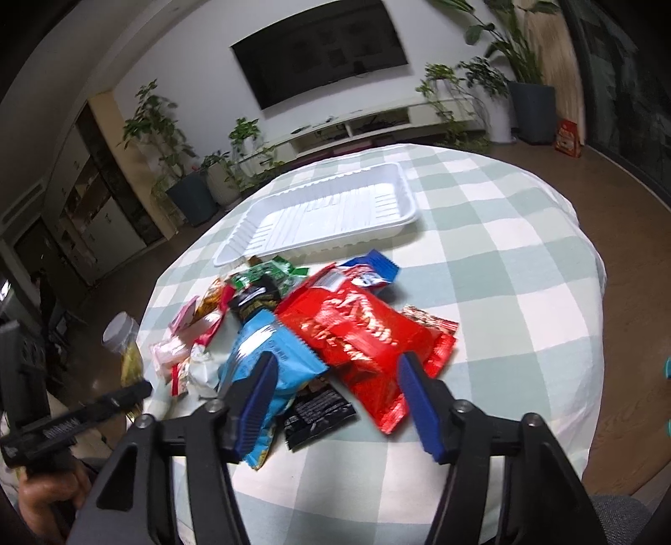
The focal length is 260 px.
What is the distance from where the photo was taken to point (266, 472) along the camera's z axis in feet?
0.465

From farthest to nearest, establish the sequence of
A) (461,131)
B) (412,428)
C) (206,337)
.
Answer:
(461,131)
(206,337)
(412,428)

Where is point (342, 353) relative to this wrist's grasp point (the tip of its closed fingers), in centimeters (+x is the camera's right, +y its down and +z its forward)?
(0.2, 0.0, 1.7)

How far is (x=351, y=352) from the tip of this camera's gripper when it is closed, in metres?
0.017

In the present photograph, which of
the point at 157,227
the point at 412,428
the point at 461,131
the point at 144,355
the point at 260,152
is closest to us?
the point at 412,428

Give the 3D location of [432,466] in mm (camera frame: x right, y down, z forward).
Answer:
(55, 100, 115)

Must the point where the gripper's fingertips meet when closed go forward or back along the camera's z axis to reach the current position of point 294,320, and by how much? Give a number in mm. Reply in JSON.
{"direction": "forward", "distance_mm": 38}

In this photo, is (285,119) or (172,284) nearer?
(172,284)

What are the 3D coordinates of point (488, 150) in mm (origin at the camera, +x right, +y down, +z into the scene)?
(1094, -1009, 1412)

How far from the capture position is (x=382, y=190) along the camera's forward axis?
0.362 metres

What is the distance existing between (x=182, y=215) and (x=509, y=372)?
3.020 meters

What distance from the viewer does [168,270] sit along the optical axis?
0.467 m

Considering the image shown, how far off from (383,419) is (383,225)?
0.598 ft

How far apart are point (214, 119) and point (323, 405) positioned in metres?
2.516

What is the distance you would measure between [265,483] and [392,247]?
0.800 ft

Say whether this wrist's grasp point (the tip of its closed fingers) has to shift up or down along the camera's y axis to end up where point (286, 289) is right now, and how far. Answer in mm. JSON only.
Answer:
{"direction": "up", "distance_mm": 38}

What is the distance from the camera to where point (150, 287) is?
1.753m

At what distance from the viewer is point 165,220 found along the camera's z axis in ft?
7.620

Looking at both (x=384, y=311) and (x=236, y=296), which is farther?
(x=236, y=296)

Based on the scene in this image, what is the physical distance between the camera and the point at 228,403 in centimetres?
7.5

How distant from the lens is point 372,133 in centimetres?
166.0

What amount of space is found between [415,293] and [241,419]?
0.579 feet

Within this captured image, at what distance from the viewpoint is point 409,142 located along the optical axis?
5.929 ft

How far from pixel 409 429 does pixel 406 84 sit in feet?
7.419

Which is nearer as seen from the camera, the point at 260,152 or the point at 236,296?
the point at 236,296

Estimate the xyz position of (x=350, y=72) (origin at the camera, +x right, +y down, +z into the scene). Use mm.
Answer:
(108, -1707, 1479)

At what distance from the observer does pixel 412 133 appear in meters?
1.682
